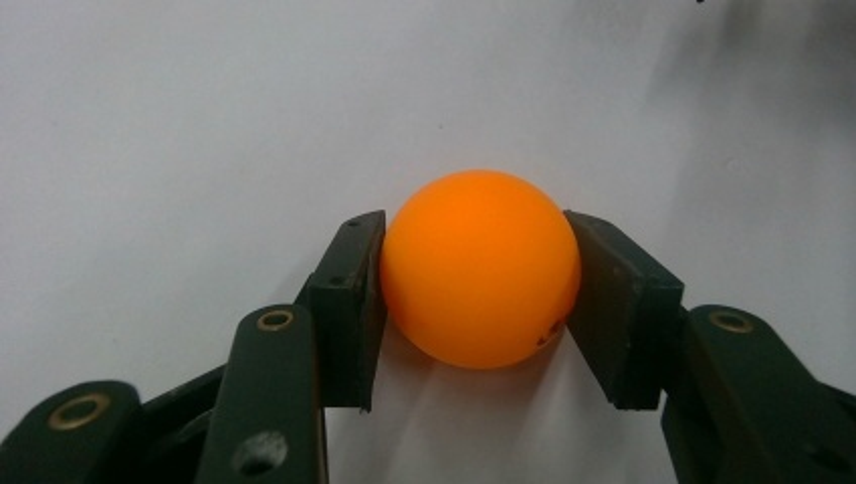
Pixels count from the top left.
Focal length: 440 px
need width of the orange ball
34 mm
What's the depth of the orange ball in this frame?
67 mm
